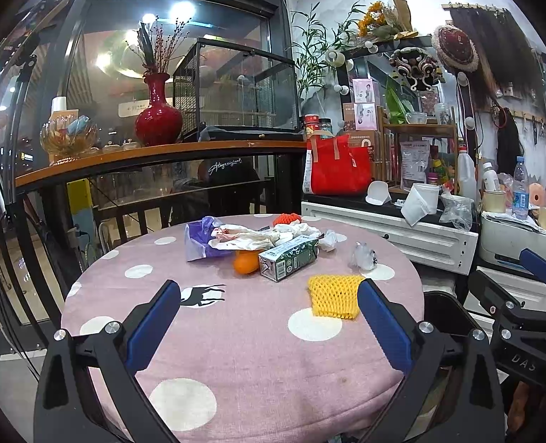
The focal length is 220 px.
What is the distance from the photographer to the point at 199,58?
2.290ft

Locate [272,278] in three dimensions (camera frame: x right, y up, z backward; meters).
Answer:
(0.000, -0.099, -0.372)

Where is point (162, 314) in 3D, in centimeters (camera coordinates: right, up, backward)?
(-5.3, -4.4, -8.8)

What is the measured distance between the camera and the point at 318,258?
1.483 feet

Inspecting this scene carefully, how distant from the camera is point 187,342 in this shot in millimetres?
227

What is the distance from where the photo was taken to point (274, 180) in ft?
5.313

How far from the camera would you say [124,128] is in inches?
55.92

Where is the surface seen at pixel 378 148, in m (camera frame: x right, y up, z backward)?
(0.514, 0.358, -0.938)

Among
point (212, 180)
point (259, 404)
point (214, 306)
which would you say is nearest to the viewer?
point (259, 404)

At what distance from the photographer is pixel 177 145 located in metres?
0.619

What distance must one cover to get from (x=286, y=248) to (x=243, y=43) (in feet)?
6.961

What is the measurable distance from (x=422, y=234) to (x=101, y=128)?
2.178m

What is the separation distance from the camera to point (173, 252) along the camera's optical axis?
51.2 cm

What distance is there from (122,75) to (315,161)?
187.9cm

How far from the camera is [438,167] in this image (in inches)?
28.82

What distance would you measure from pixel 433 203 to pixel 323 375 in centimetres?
66.5

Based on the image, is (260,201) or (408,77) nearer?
(408,77)

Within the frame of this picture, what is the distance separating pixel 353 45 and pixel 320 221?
1078 millimetres

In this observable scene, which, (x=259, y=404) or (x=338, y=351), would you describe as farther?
(x=338, y=351)

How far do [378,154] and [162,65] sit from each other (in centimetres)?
116.7

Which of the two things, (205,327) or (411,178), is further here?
(411,178)

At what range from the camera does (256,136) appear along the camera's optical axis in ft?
2.955

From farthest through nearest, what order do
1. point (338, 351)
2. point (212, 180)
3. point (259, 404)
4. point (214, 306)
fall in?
point (212, 180) > point (214, 306) > point (338, 351) > point (259, 404)
